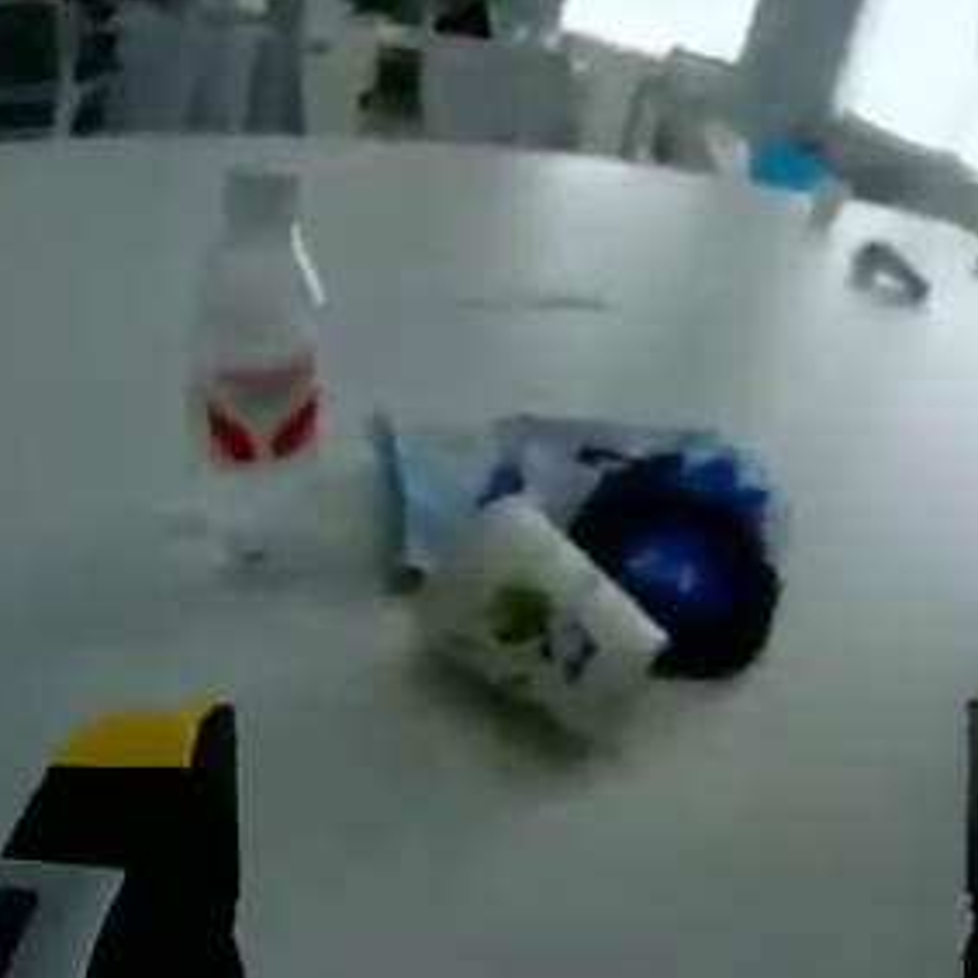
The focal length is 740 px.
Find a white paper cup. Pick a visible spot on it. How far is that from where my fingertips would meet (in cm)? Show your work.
Where the fingertips would meet: pixel (567, 683), depth ≈ 12.4 cm
White paper cup: pixel (516, 606), depth ≈ 25.8 cm
Ahead = object depth − fingertip depth = 25.8 − 12.4 = 13.4 cm
Right of the fingertips ≈ -2.1 cm
Down from the fingertips ≈ 2.4 cm
Distance = √(ahead² + right² + down²) = √(13.4² + (-2.1)² + 2.4²) = 13.8 cm
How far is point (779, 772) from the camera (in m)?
0.275
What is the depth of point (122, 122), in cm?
122.3
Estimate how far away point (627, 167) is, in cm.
127.6
